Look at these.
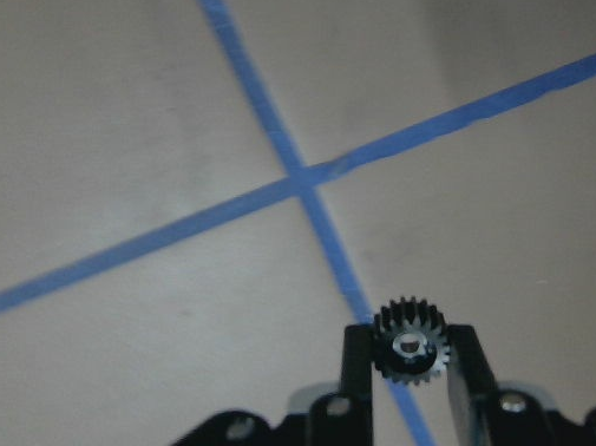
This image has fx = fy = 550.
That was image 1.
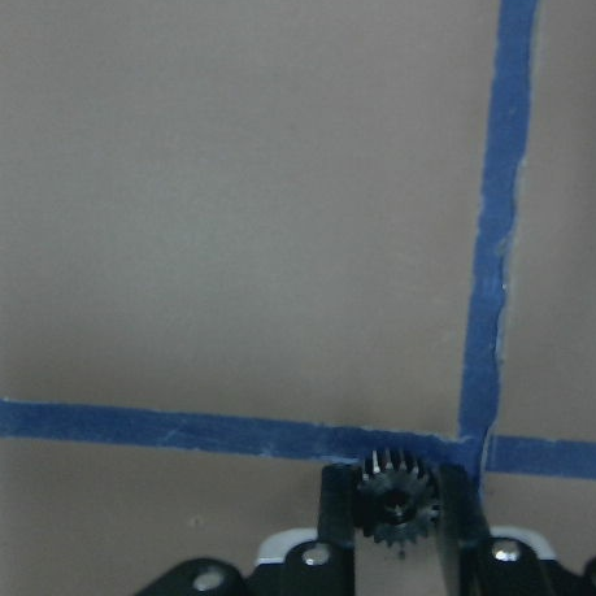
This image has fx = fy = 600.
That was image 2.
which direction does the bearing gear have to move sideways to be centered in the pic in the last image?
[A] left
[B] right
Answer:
A
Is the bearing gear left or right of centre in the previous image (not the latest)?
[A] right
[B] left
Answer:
A
